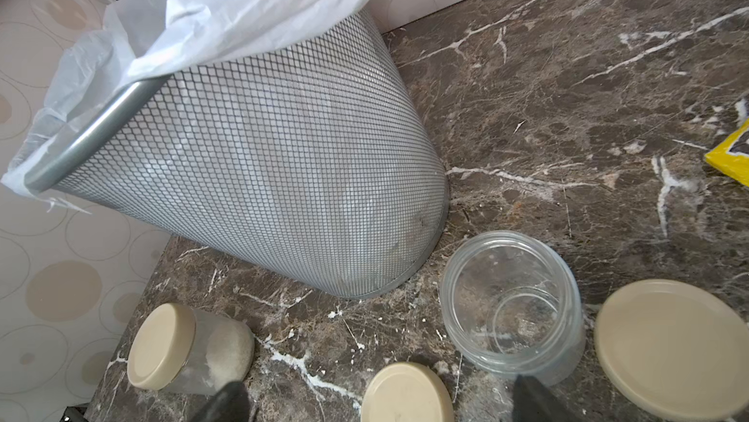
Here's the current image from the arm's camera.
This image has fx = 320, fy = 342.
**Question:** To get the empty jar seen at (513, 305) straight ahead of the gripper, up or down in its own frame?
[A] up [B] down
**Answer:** [B]

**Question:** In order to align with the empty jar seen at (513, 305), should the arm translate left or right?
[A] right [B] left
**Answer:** [A]

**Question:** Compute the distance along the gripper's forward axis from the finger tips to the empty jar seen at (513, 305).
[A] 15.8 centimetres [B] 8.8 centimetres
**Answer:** [A]

